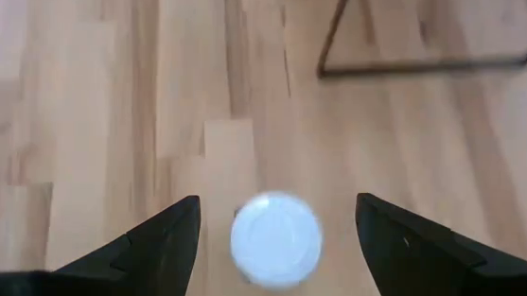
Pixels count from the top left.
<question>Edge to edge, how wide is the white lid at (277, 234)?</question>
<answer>1.7 inches</answer>
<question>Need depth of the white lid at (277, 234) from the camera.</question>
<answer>5.9 inches</answer>
